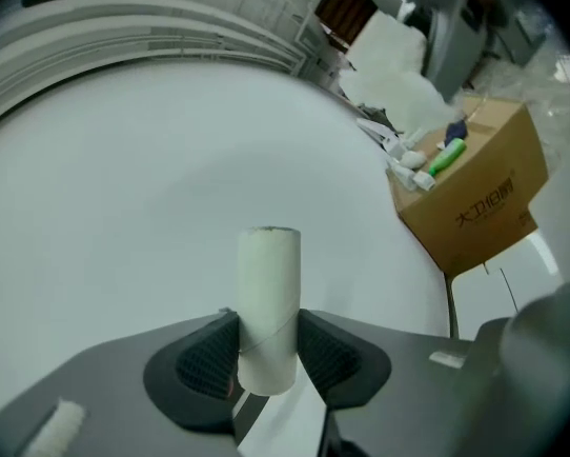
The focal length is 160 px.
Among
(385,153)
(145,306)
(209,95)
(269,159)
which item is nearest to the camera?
(145,306)

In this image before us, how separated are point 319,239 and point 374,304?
0.747ft

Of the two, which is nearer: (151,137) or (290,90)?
(151,137)

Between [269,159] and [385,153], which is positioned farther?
[385,153]

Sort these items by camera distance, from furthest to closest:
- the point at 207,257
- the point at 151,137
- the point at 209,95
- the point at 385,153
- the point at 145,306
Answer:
1. the point at 385,153
2. the point at 209,95
3. the point at 151,137
4. the point at 207,257
5. the point at 145,306

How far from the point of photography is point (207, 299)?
19.9cm

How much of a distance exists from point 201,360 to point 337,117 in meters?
1.78

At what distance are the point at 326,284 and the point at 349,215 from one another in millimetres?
261

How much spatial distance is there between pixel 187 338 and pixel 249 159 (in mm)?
408

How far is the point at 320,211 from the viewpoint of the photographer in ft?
1.39

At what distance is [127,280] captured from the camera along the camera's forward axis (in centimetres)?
15.1

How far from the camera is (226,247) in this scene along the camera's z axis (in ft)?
0.82

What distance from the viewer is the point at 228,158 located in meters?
0.35

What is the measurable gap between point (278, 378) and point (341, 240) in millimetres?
359

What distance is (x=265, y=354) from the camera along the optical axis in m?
0.09

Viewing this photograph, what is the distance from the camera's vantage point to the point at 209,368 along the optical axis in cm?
6.2

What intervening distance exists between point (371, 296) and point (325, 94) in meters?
3.44

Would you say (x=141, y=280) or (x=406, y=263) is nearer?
(x=141, y=280)

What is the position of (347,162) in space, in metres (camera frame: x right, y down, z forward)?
(0.311, -0.323, 0.736)

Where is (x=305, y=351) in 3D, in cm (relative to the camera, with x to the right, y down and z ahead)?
(1.6, 8.5, 9.4)

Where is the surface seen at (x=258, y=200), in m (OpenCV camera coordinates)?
(-0.057, -0.060, 0.334)

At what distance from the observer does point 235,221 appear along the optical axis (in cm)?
28.2

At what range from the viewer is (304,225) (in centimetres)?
36.5
